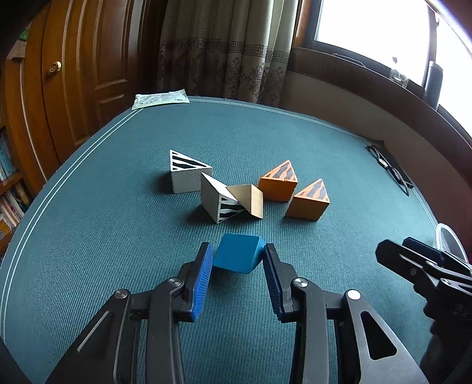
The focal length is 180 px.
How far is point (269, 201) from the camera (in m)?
0.194
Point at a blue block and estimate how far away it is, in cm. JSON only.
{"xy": [238, 253], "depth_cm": 11.8}
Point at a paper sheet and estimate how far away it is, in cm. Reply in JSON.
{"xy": [160, 99], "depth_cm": 37.8}
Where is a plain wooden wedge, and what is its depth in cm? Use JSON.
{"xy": [249, 199], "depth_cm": 15.5}
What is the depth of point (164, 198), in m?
0.176
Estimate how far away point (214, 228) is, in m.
0.161
